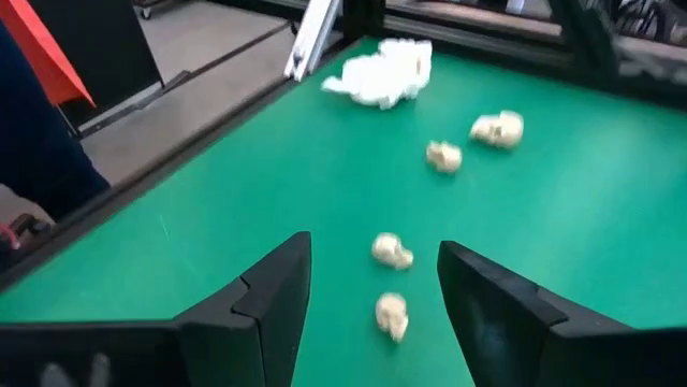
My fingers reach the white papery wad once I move 0.7 inches right, 2.0 inches up and 7.3 inches forward.
